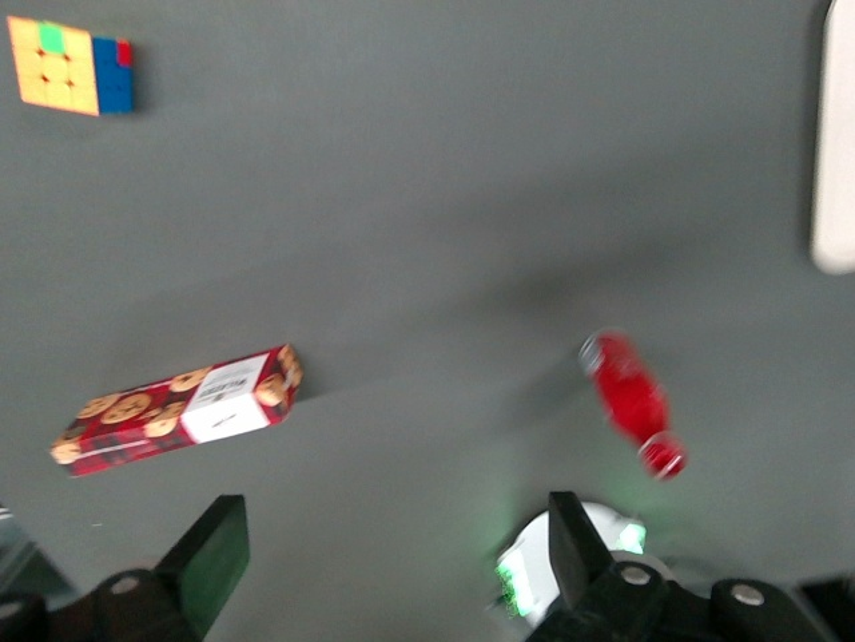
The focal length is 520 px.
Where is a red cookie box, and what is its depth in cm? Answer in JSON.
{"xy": [233, 397], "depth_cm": 48.4}
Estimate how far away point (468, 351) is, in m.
0.561
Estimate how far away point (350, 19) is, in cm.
42.6
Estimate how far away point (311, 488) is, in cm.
64.1
